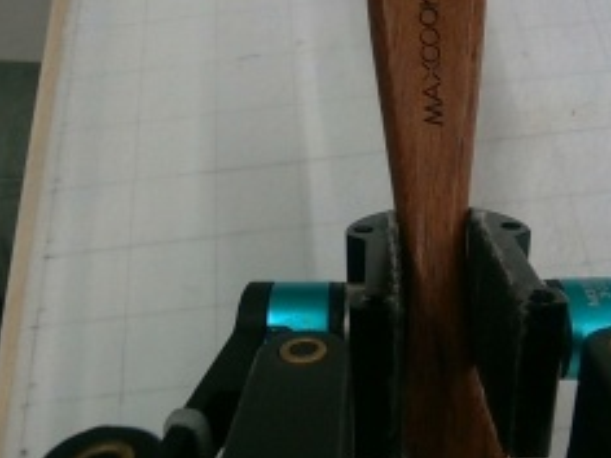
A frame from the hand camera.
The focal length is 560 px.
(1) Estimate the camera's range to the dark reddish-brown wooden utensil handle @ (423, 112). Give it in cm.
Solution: 8.9 centimetres
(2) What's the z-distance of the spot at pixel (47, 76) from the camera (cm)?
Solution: 19.5 centimetres
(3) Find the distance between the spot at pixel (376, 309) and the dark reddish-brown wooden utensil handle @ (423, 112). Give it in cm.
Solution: 3.5 centimetres
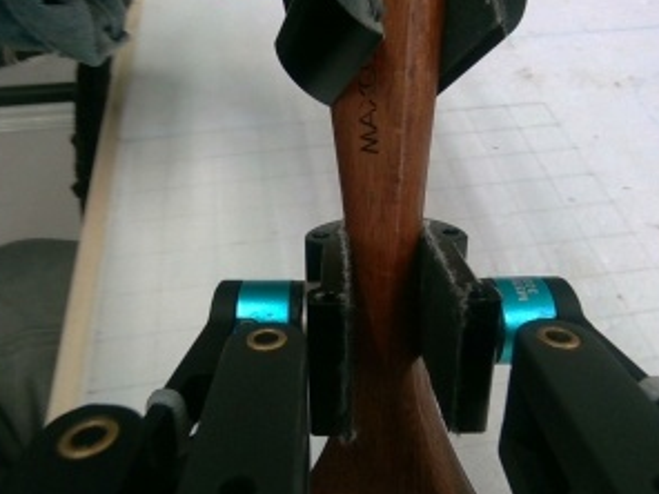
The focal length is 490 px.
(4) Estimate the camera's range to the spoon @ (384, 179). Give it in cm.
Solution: 8.3 centimetres
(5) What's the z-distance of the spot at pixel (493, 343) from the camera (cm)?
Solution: 7.2 centimetres
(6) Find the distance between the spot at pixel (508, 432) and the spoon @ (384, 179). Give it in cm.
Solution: 4.4 centimetres
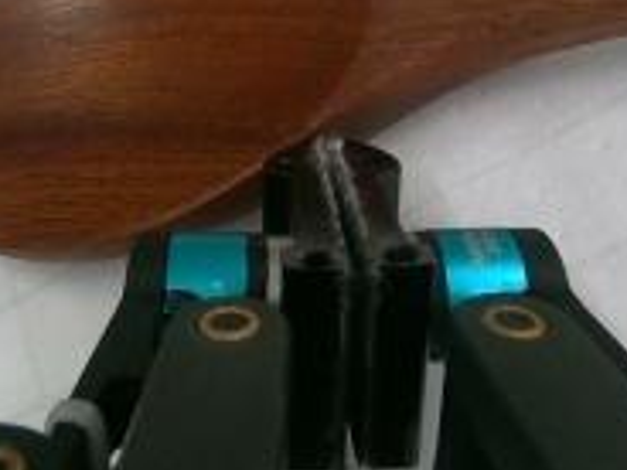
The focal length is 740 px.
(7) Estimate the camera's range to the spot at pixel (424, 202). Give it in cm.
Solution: 11.9 centimetres
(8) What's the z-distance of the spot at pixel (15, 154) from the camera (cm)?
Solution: 12.0 centimetres
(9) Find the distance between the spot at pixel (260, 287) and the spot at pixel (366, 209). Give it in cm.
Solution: 1.4 centimetres
